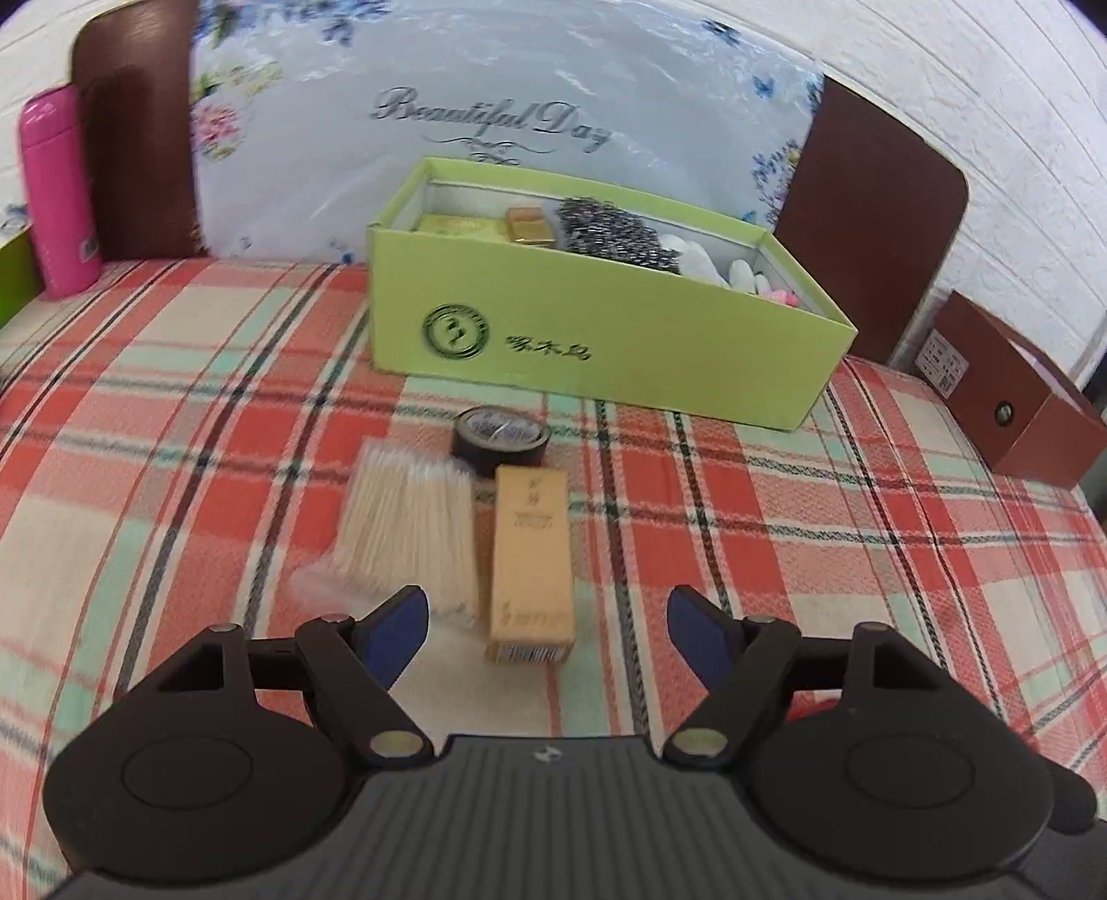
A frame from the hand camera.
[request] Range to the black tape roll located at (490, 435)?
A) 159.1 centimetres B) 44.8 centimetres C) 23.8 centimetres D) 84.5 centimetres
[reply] C
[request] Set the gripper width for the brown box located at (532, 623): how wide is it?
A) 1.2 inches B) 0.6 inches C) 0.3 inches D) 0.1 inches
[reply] A
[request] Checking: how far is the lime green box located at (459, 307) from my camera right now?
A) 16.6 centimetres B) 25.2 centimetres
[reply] B
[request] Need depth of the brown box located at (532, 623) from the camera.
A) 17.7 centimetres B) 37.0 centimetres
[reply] A
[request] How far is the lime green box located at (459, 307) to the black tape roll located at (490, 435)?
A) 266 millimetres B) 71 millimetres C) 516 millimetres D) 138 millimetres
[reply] B
